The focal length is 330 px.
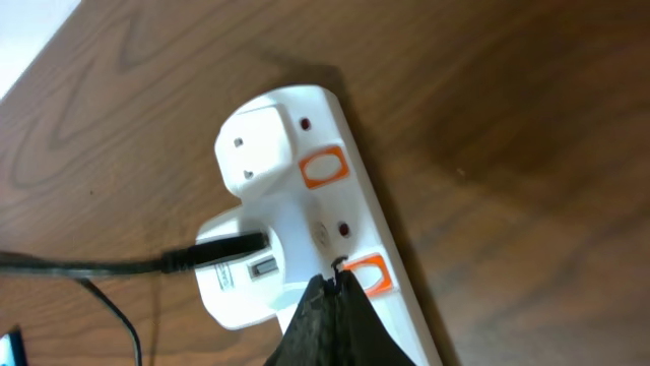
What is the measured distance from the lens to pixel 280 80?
0.201m

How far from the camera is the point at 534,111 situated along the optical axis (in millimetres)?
138

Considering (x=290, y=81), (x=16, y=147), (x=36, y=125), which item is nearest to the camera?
(x=290, y=81)

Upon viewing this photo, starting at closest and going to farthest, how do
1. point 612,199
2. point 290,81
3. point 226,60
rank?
point 612,199
point 290,81
point 226,60

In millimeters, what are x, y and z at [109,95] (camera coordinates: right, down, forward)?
(-189, -77, 291)

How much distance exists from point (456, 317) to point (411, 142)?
0.277 feet

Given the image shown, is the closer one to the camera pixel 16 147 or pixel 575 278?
pixel 575 278

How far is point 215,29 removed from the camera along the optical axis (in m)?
0.229

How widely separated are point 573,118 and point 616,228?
1.79 inches

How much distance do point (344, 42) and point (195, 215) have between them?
0.154m

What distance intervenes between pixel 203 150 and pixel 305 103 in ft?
0.337

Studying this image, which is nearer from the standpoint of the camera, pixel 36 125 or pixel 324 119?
pixel 324 119

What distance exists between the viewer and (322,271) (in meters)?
0.128

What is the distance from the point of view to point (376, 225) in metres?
0.153

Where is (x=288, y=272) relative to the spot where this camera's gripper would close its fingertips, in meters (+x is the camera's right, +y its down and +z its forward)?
(-0.012, 0.000, 0.031)

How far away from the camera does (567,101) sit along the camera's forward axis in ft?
0.436

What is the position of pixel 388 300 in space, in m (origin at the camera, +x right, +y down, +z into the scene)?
(0.029, 0.053, 0.145)

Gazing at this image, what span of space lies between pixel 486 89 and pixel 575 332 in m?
0.106

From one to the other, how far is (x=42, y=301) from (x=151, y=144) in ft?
0.780

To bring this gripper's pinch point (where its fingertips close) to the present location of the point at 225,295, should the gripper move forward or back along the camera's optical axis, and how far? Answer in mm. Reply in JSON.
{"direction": "forward", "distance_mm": 45}

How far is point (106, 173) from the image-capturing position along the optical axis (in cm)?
29.1

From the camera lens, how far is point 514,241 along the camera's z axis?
0.141 meters

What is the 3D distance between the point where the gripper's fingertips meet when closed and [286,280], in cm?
3.4

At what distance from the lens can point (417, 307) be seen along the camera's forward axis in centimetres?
15.3

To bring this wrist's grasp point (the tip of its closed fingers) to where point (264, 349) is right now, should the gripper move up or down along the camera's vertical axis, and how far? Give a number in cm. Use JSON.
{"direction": "down", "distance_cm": 6.9}

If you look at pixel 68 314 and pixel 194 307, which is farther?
pixel 68 314

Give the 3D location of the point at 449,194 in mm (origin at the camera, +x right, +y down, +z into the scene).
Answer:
(60, 6, 154)
